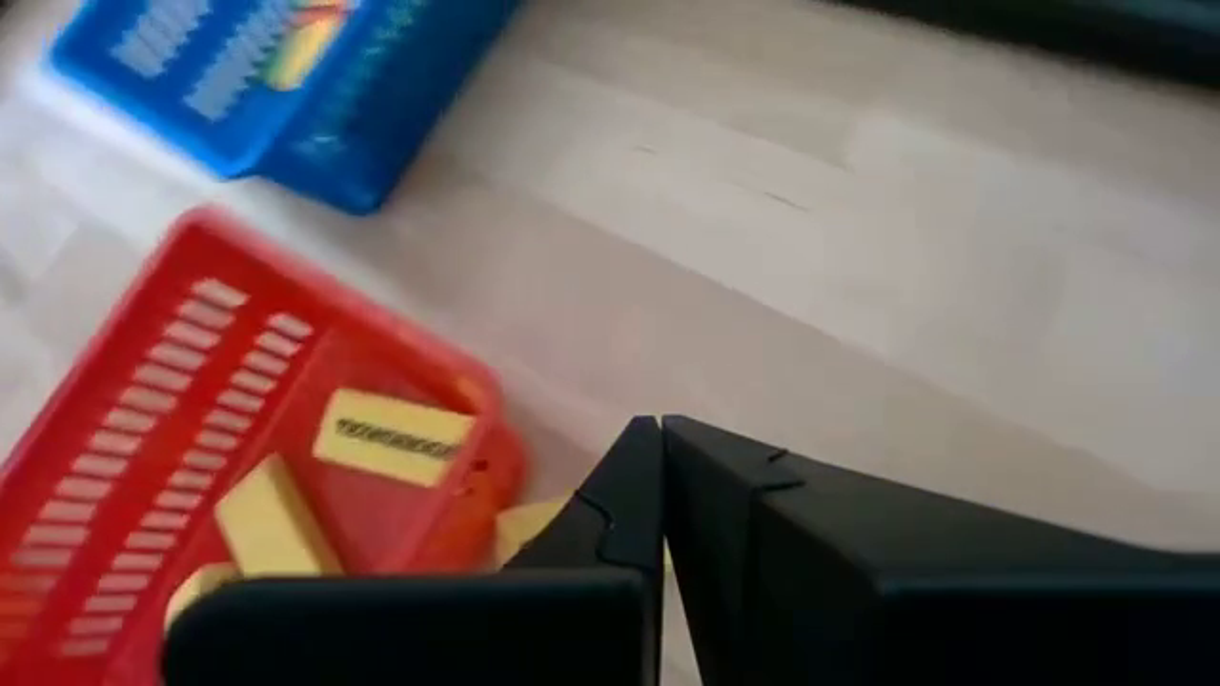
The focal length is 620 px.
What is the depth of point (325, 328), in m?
0.204
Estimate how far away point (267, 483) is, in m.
0.181
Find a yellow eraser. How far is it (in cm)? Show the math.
Pixel: (387, 437)
Endpoints: (383, 476), (402, 400)
Apparent span = √((402 − 383)² + (476 − 400)²) = 78 px
Real span ≈ 2.2 cm
Distance = focal length × real span / apparent span = 620 × 2.2 / 78 = 17.5 cm
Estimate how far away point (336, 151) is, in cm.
18.6
